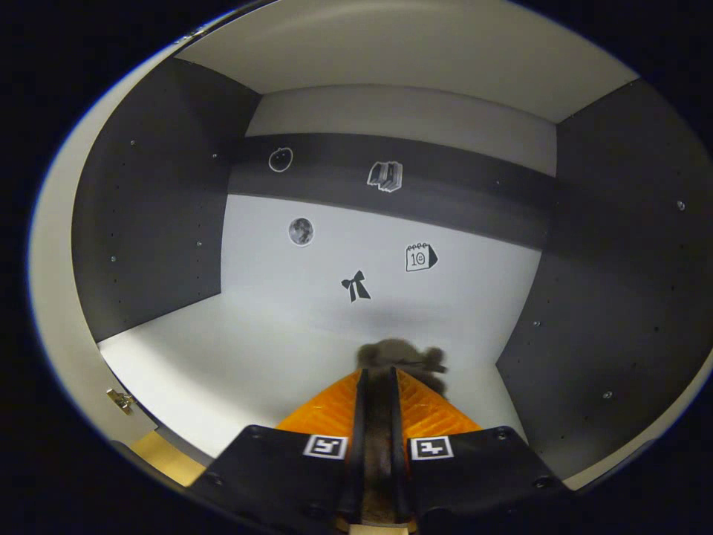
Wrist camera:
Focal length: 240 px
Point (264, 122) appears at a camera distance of 12.1 in.
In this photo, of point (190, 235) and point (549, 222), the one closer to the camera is point (549, 222).
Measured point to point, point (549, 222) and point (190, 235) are 20.0 in apart.
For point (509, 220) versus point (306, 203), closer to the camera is point (509, 220).
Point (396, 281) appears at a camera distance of 11.8 in.
